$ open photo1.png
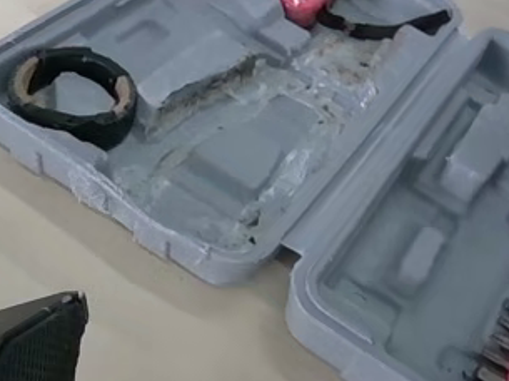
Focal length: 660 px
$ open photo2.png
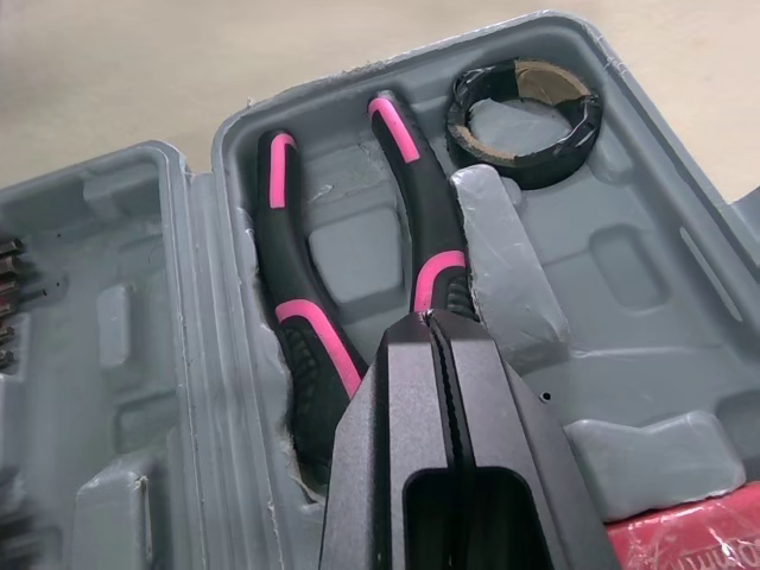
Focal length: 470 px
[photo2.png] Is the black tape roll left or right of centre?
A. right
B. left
A.
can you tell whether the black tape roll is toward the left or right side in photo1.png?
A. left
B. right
A.
